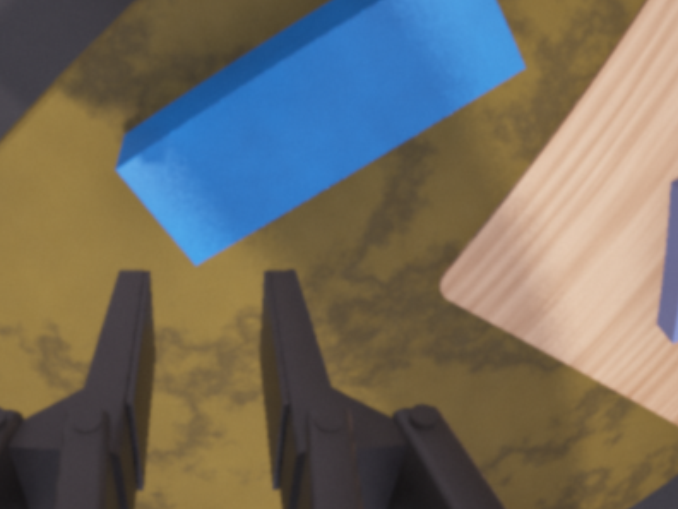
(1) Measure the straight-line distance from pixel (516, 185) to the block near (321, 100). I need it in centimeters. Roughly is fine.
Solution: 11 cm
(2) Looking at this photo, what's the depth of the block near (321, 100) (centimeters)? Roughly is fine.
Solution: 20 cm
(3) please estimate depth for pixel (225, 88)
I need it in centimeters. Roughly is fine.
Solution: 20 cm
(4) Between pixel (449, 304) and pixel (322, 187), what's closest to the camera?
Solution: pixel (322, 187)
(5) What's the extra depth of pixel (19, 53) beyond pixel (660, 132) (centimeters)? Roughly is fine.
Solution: 63 cm
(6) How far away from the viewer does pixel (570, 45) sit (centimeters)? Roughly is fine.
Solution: 24 cm
